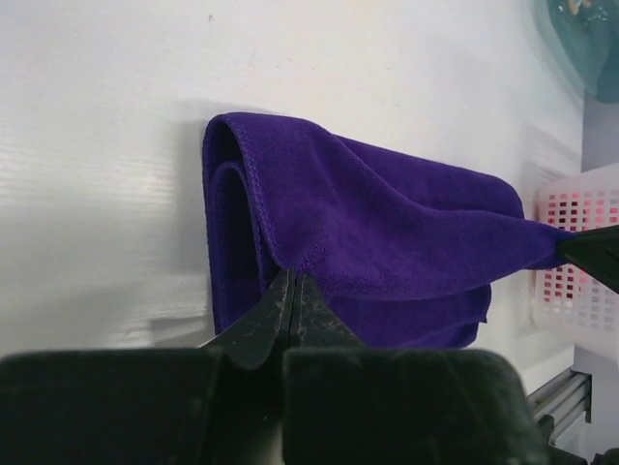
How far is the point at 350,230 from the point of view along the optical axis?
0.20 meters

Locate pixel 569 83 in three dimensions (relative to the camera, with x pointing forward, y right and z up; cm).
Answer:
(59.2, 40.7, 24.4)

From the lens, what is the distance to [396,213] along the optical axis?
0.22 meters

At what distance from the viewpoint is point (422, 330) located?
29.2 cm

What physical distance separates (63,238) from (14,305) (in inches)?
1.17

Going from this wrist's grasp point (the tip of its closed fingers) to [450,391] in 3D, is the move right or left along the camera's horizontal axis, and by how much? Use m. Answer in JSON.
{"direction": "right", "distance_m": 0.017}

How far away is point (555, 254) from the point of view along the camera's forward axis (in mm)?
310

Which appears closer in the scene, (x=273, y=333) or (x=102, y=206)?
(x=273, y=333)

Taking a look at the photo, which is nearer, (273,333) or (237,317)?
(273,333)

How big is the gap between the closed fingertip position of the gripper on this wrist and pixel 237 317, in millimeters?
59

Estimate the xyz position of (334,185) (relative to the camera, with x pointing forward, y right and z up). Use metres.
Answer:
(0.203, 0.012, 0.028)

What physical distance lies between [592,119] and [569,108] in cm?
14.0

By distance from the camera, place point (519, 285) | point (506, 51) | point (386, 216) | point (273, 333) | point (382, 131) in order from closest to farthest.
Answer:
point (273, 333) → point (386, 216) → point (382, 131) → point (506, 51) → point (519, 285)

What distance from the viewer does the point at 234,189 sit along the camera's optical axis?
0.19 metres

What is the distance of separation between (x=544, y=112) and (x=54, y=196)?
587mm

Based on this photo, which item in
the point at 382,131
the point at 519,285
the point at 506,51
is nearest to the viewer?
the point at 382,131

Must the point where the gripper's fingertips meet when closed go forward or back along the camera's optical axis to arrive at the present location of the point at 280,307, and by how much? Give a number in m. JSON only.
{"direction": "back", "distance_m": 0.046}

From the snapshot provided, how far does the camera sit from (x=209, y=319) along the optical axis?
196mm

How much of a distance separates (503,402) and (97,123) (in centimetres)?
17.9

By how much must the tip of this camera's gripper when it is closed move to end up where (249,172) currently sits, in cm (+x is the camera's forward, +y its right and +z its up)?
(1.9, -2.2, 4.5)

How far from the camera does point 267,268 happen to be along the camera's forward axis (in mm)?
164

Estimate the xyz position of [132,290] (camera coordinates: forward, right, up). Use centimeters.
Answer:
(17.1, -8.2, -2.4)

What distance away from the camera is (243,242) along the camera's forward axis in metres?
0.19

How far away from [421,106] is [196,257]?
0.23m

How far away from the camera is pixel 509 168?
1.463 feet

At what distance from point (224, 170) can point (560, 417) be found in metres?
0.70
